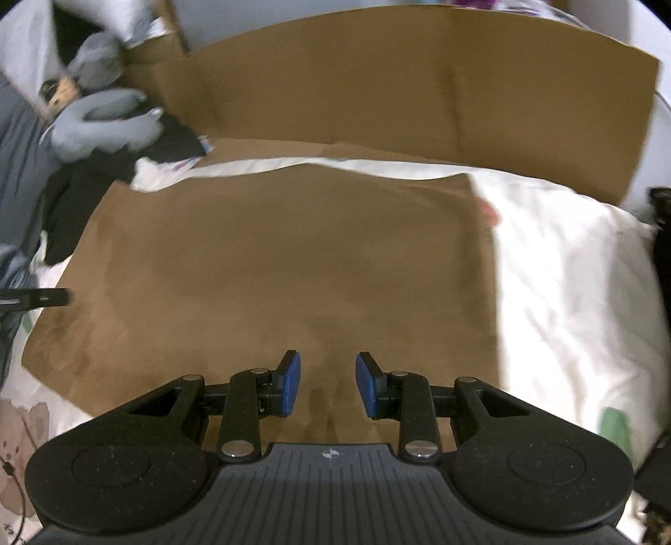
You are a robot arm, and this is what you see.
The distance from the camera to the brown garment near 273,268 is 11.7 inches.
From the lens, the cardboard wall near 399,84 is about 13.9 inches away.
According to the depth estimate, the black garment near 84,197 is 16.7 inches from the camera.
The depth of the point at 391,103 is 15.1 inches.
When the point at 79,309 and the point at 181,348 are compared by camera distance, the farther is the point at 79,309.
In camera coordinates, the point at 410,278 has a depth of 10.1 inches.
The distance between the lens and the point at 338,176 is 14.2 inches.
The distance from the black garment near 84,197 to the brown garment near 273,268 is 18.0 inches.
